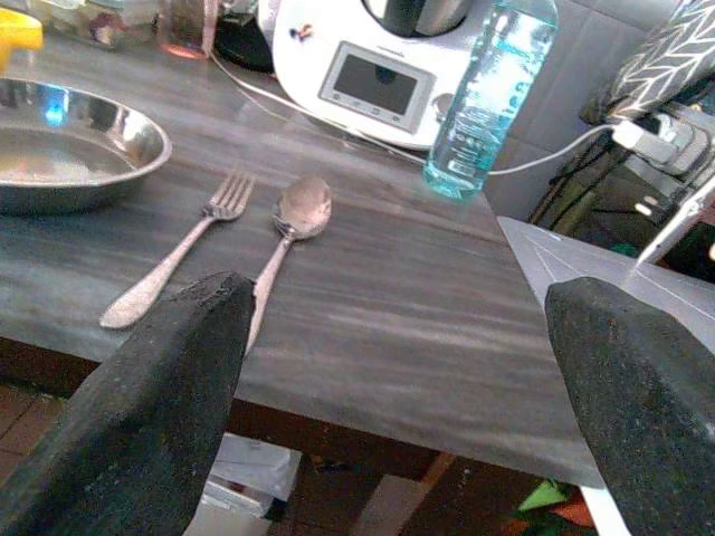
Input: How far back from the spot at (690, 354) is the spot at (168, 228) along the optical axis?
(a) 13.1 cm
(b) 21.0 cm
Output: (b) 21.0 cm
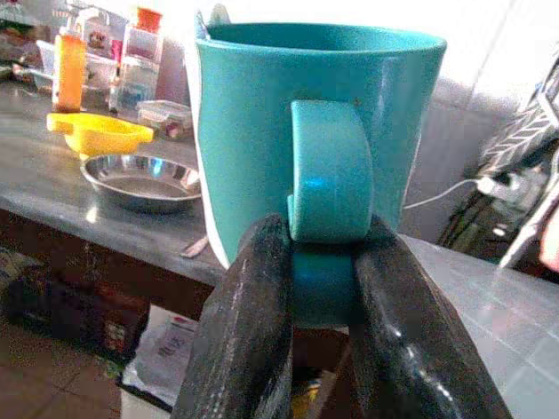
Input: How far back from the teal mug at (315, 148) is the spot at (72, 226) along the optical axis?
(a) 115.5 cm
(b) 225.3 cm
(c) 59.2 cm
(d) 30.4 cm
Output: (d) 30.4 cm
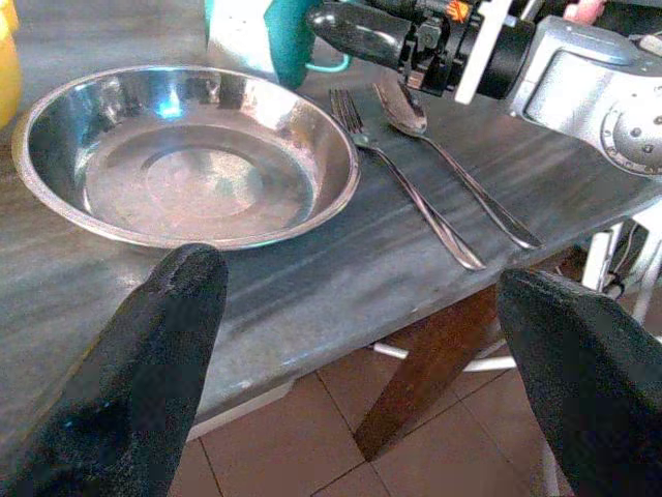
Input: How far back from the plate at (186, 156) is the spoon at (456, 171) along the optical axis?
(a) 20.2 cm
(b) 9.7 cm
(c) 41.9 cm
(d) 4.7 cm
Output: (d) 4.7 cm
